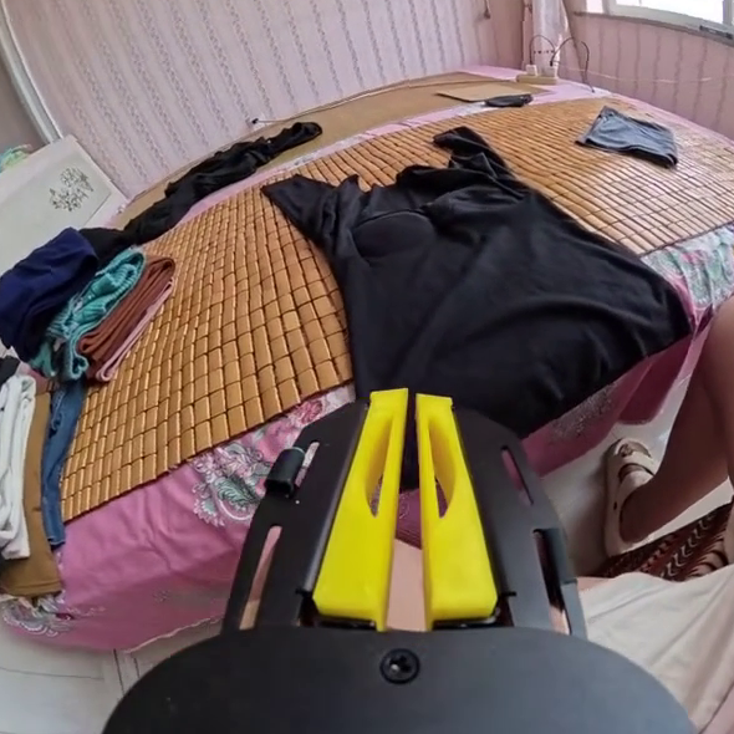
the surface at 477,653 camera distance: 4.3 centimetres
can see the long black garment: yes
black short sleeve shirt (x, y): 472,280
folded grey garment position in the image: 627,134
